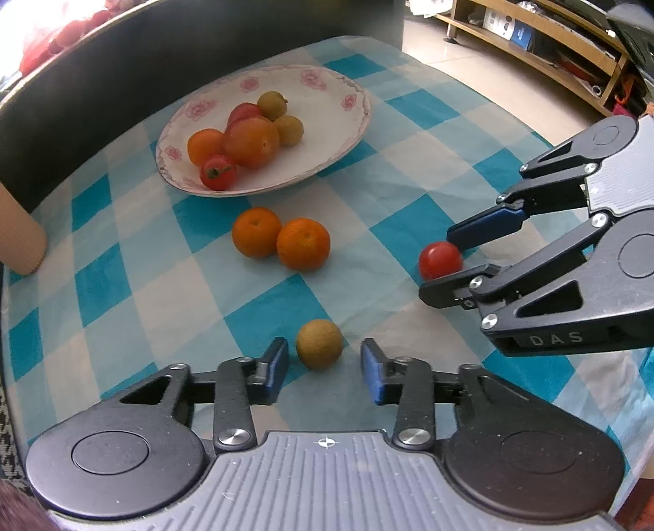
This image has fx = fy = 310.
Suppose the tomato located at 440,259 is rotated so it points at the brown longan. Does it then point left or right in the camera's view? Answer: left
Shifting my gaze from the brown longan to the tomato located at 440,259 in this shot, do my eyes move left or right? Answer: right
